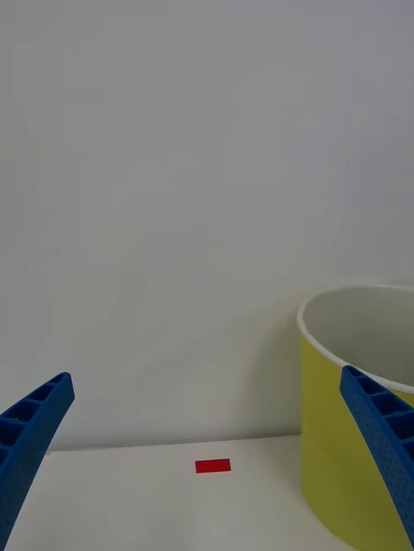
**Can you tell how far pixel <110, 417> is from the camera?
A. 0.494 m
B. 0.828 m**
A.

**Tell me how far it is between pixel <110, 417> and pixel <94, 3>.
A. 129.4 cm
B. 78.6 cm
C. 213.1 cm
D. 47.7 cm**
D.

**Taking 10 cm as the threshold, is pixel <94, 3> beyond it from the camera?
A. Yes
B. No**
A.

